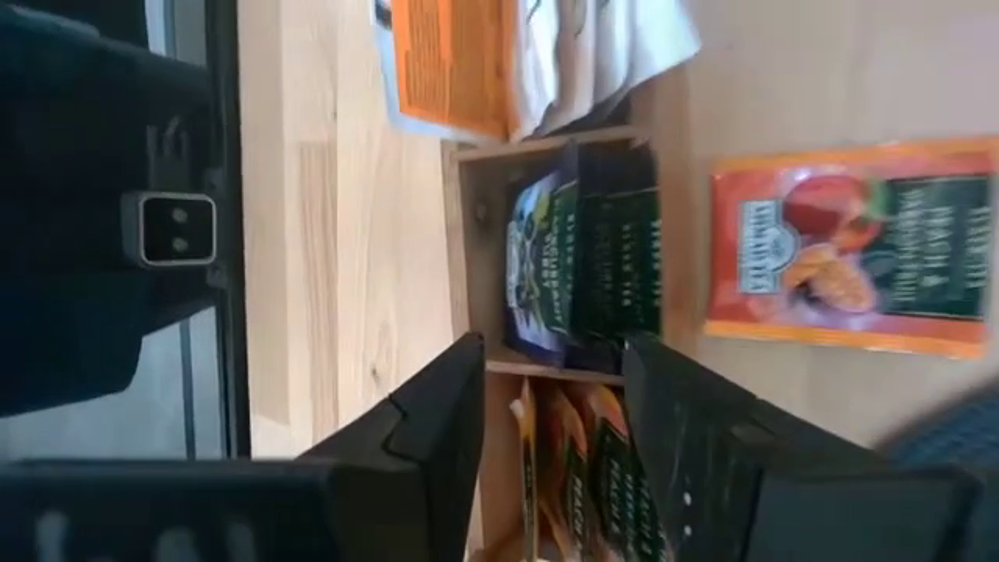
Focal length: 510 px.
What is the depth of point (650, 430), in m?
0.089
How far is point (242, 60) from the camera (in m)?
0.320
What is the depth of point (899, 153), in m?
0.155
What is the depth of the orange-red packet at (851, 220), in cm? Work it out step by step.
True size ≈ 6.4 cm
Opposite edges: (845, 343), (856, 148)
Size in pixels = sqrt((856 - 845)^2 + (343 - 148)^2) = 195 px
Distance = focal length * true size / size in pixels = 510 * 6.4 / 195 = 16.7 cm
